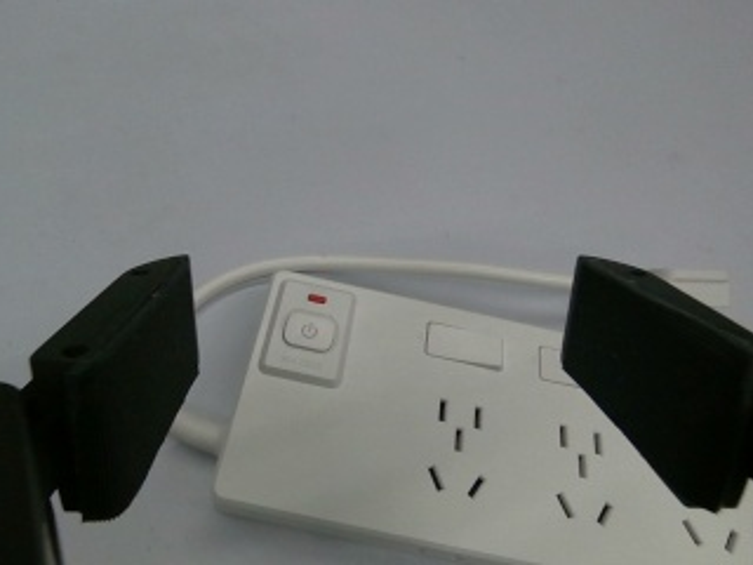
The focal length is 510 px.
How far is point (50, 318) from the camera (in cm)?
20.2
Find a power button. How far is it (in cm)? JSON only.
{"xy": [309, 333], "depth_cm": 18.5}
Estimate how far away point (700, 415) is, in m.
0.076
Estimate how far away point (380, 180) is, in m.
0.261
